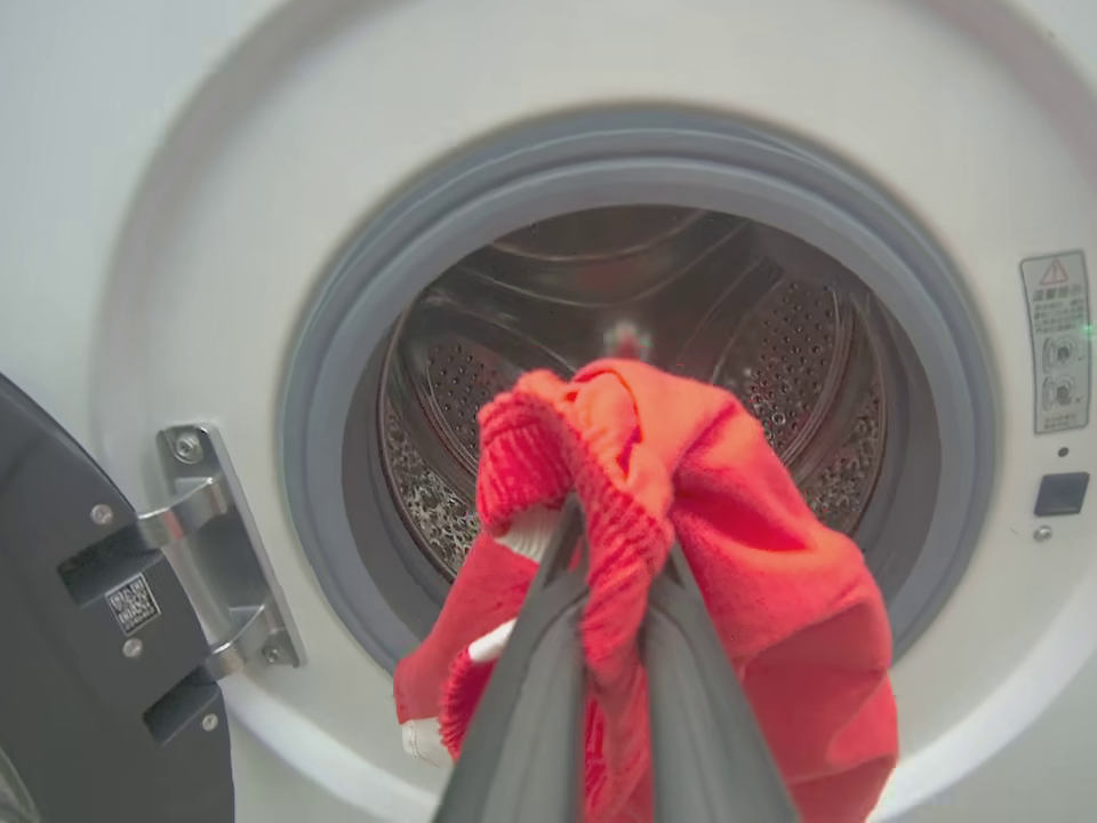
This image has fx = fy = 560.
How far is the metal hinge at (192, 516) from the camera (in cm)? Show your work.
Real span ≈ 12.2 cm
Edges: (160, 432), (249, 665)
Span in the image = √((249 − 160)² + (665 − 432)²) = 249 px
Distance = focal length × real span ÷ span in the image = 560 × 12.2 ÷ 249 = 27.4 cm
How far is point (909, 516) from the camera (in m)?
0.274
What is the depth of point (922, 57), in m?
0.186
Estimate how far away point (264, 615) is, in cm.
28.8
